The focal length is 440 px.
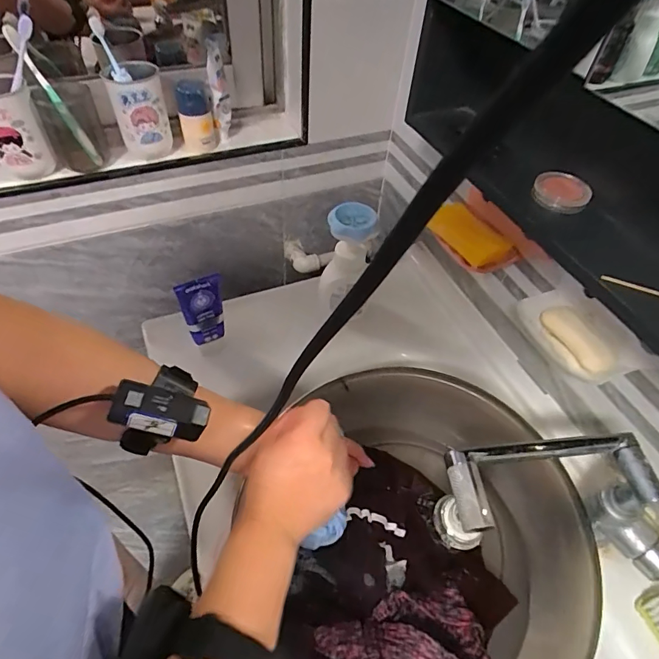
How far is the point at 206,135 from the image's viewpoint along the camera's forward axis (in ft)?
2.358

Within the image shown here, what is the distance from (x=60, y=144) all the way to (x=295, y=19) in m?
0.389

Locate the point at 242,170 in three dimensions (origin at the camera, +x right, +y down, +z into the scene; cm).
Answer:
(-15.1, -27.7, 77.1)

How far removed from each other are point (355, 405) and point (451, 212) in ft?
1.019

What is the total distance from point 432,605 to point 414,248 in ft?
1.888

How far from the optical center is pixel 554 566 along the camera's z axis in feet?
1.601

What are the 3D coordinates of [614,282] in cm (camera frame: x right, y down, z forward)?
(25.3, -4.2, 39.2)

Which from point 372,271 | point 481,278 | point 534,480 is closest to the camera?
point 372,271

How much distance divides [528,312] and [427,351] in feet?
0.748

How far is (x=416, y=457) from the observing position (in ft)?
2.092

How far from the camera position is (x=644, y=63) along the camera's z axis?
107.5 cm

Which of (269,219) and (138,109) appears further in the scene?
(269,219)

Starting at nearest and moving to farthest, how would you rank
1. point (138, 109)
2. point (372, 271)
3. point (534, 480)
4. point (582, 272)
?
point (372, 271) → point (582, 272) → point (534, 480) → point (138, 109)

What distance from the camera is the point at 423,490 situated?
566mm

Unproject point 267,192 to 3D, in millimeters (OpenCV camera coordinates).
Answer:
(-114, -252, 816)

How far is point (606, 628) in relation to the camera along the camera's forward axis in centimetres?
50.8

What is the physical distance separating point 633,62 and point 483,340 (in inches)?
32.99

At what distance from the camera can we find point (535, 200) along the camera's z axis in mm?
471

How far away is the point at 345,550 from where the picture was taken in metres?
0.527

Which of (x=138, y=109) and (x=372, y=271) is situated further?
(x=138, y=109)

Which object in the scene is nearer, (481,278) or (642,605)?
(642,605)

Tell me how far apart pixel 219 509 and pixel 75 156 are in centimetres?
54.6

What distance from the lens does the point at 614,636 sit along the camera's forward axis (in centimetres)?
50.0
